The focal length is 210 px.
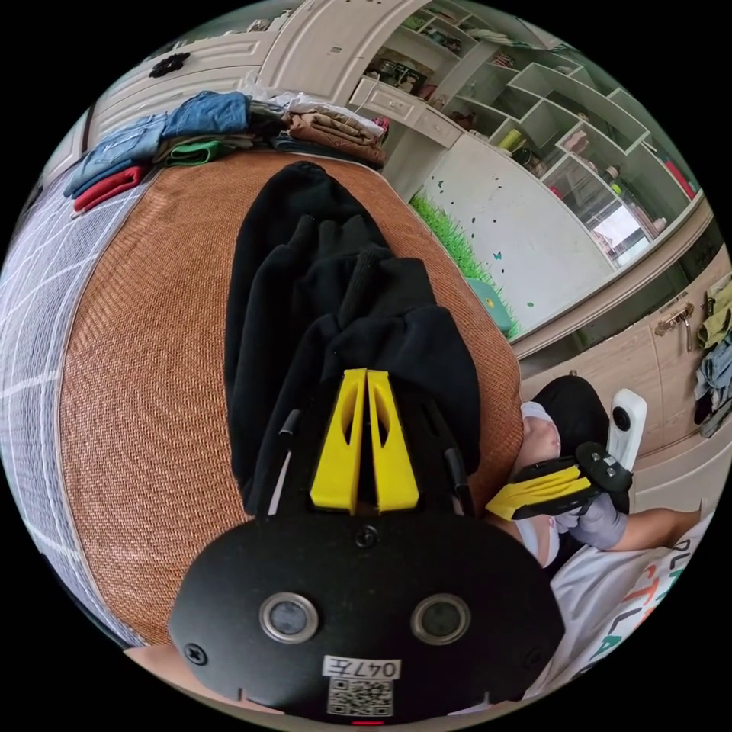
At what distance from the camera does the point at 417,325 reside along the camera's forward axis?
195mm

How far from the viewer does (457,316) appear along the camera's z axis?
0.367 metres

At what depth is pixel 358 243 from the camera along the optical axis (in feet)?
0.792

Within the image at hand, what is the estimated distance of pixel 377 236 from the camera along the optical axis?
0.282m

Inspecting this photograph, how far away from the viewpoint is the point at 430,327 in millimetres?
195

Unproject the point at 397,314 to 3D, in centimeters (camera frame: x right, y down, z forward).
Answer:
(2.9, -5.9, 21.1)

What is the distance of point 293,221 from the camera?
23.5 cm

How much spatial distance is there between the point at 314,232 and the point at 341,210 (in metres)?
0.076

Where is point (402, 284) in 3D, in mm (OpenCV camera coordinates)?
(38, -98, 224)

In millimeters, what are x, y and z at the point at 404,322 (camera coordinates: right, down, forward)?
(35, -49, 204)

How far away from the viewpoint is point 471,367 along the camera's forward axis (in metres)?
0.196

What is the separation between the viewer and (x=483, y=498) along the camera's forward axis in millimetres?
229

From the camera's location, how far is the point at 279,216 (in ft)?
0.743
